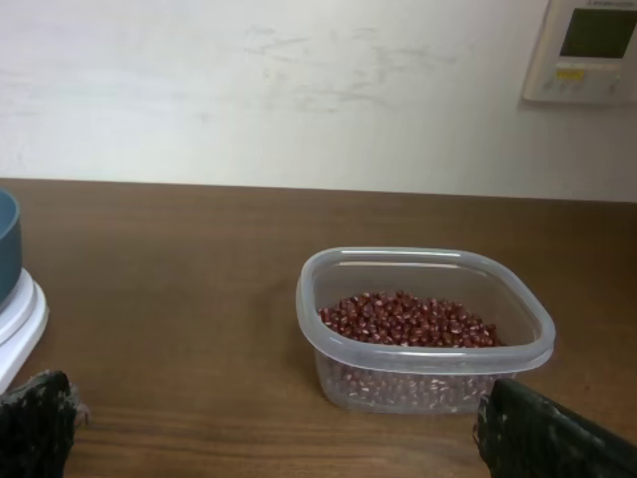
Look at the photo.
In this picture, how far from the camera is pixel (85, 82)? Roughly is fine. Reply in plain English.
Along the camera's viewing axis, pixel (85, 82) is 21 inches out.

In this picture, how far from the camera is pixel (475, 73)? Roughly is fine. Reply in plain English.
Along the camera's viewing axis, pixel (475, 73) is 22 inches out.

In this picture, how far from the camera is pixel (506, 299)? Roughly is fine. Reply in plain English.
Along the camera's viewing axis, pixel (506, 299) is 13 inches out.

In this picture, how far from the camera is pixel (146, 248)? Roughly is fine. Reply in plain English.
Along the camera's viewing axis, pixel (146, 248) is 18 inches out.

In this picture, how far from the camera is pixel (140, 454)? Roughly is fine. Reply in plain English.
Along the camera's viewing axis, pixel (140, 454) is 10 inches out.

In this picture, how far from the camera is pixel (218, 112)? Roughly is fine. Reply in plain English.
Along the camera's viewing axis, pixel (218, 112) is 22 inches out.

